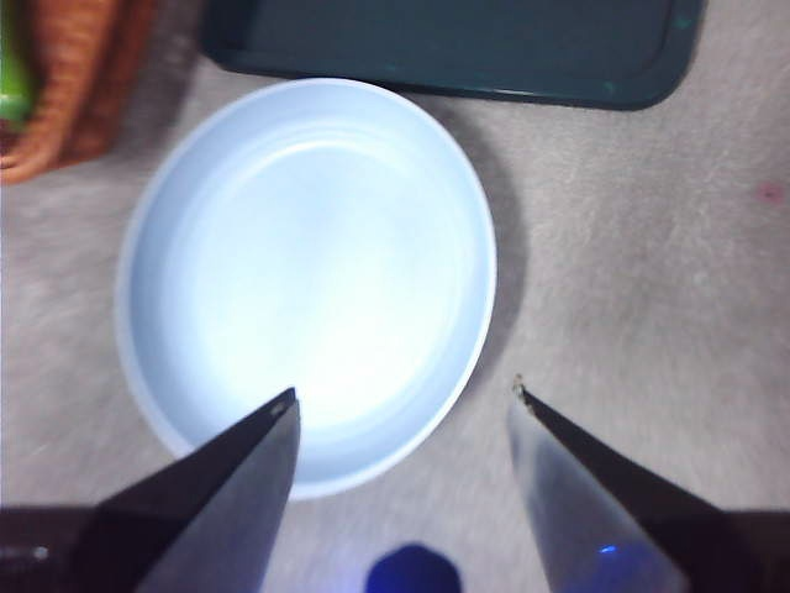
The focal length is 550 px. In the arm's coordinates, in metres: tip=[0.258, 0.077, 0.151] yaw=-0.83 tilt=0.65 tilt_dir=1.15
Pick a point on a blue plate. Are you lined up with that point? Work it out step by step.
Blue plate: pixel (246, 161)
Where the gripper would land if lowered vertically: (493, 424)
Error right in the image ≈ -0.135 m
Error up in the image ≈ 0.144 m
Image right, in the arm's axes = (cos(yaw), sin(yaw)) = (cos(-0.83), sin(-0.83)) = (0.675, -0.738)
Image up, in the arm's axes = (-sin(yaw), cos(yaw)) = (0.738, 0.675)
Move = error right · image right + error up · image up = -0.135 · (0.675, -0.738) + 0.144 · (0.738, 0.675) = (0.015, 0.197) m
Goal = tip + move = (0.258, 0.077) + (0.015, 0.197) = (0.273, 0.274) m
Length of the move = √(0.015² + 0.197²) = 0.198 m
Lined up (within 0.02 m)? 0.198 ≥ 0.02, so no
